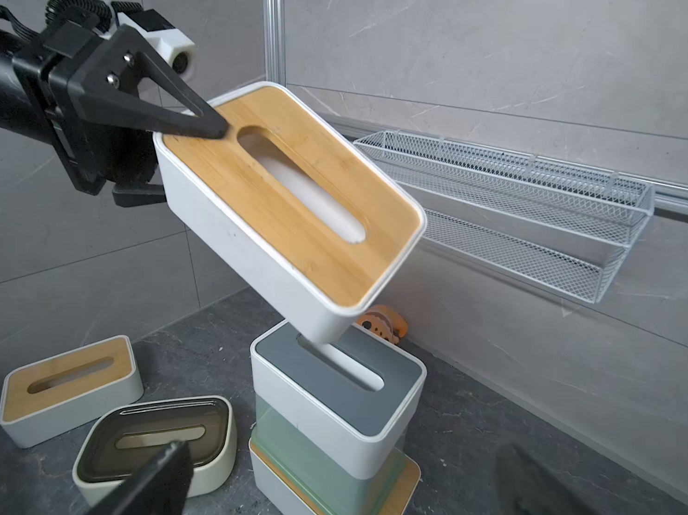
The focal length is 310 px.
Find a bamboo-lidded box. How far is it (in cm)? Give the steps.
Position in the image: (287, 202)
Opposite edges: (222, 138), (381, 288)
Span in the image = sqrt((381 - 222)^2 + (288 - 138)^2) = 219 px
Actual span ≈ 14.0 cm
Distance from the camera = focal length * actual span / span in the image = 310 * 14.0 / 219 = 19.8 cm
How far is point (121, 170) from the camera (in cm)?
23.8
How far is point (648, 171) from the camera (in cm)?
42.3
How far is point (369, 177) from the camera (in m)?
0.240
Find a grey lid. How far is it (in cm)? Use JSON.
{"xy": [365, 407], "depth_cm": 30.7}
